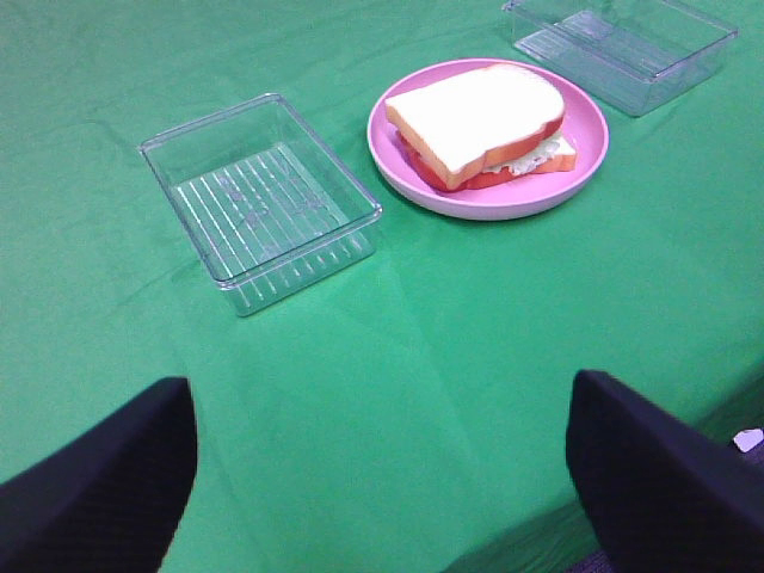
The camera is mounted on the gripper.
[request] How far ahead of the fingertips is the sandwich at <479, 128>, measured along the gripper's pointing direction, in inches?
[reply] 15.9 in
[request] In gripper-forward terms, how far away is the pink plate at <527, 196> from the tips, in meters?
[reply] 0.385 m
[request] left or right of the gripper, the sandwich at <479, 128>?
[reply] Right
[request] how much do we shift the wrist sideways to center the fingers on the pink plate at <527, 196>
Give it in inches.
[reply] Right 5.1 in
